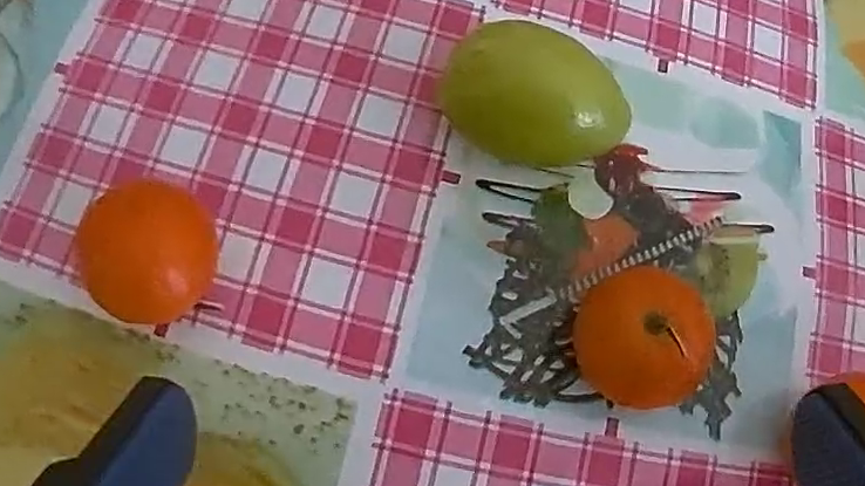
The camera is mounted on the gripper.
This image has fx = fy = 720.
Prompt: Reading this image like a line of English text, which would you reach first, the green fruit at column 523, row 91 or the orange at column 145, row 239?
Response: the orange

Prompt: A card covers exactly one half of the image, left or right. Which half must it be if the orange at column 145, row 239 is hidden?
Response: left

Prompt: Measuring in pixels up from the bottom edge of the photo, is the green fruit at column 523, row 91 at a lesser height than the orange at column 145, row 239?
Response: no

